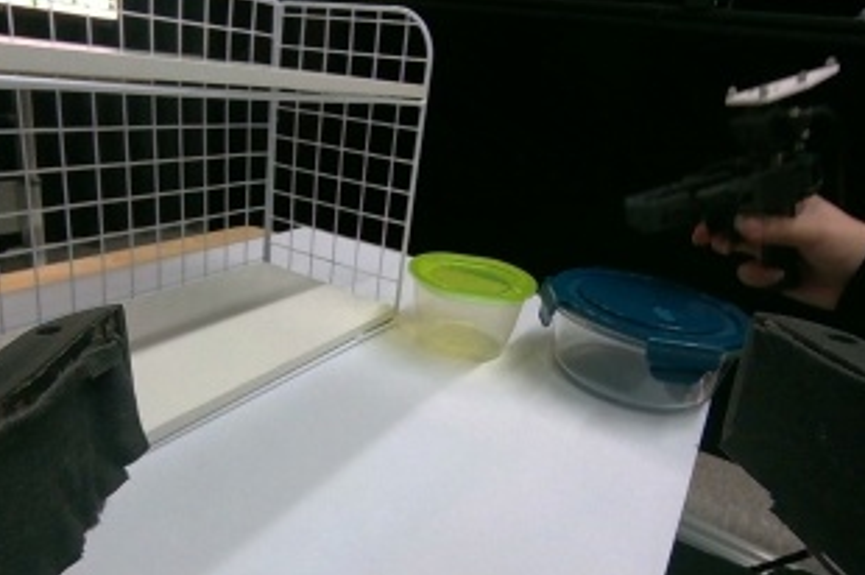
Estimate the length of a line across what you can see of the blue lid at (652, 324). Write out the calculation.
Actual size ≈ 13.3 cm
Endpoints: (545, 285), (728, 353)
Size in the image = √((728 − 545)² + (353 − 285)²) = 195 px
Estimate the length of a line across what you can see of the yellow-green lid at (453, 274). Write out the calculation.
Actual size ≈ 10.0 cm
Endpoints: (410, 267), (534, 287)
Size in the image = √((534 − 410)² + (287 − 267)²) = 126 px
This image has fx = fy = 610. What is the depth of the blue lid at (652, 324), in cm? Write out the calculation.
Depth = focal length × actual size ÷ size in the image = 610 × 13.3 ÷ 195 = 41.6 cm
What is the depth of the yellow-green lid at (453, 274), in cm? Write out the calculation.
Depth = focal length × actual size ÷ size in the image = 610 × 10.0 ÷ 126 = 48.4 cm
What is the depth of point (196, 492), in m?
0.301
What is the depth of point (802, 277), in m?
0.485
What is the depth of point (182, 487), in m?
0.304
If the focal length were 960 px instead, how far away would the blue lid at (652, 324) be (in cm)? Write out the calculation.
Depth = focal length × actual size ÷ size in the image = 960 × 13.3 ÷ 195 = 65.5 cm
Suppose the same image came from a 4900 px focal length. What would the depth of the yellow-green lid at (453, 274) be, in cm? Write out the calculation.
Depth = focal length × actual size ÷ size in the image = 4900 × 10.0 ÷ 126 = 388.9 cm
